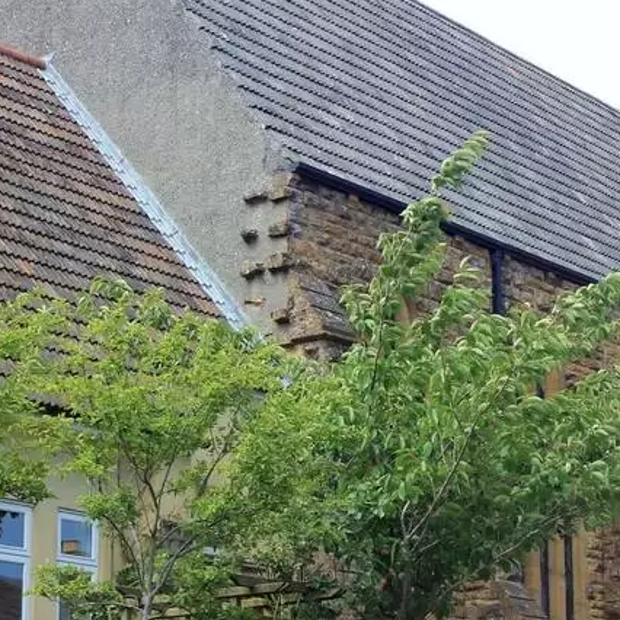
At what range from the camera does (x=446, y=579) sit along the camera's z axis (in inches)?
664

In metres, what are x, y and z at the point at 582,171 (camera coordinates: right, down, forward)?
(3.92, -2.00, 28.87)

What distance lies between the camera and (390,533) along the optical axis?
1662 centimetres

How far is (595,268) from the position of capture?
986 inches

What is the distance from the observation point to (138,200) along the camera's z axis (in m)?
21.9

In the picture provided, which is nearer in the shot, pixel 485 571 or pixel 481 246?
pixel 485 571

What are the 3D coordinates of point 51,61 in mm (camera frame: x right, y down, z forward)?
(-3027, -2909, 23714)

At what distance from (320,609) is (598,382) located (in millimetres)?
3109

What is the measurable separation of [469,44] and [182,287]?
11.0m

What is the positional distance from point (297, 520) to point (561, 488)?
228 cm

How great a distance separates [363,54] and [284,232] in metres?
5.86

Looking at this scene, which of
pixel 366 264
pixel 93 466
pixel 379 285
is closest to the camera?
pixel 93 466

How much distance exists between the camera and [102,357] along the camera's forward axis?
15580 mm

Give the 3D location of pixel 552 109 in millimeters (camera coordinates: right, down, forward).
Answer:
(3668, -3030, 30409)

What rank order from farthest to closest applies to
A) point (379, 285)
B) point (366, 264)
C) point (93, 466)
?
point (366, 264), point (379, 285), point (93, 466)

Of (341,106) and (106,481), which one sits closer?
(106,481)

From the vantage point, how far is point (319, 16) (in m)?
25.6

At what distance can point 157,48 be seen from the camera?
73.7ft

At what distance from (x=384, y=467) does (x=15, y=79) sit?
832 cm

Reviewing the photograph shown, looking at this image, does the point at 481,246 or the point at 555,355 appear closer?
the point at 555,355

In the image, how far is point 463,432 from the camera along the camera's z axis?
51.8 ft

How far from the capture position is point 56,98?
75.8 ft

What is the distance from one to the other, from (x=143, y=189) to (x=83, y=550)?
5.65 m
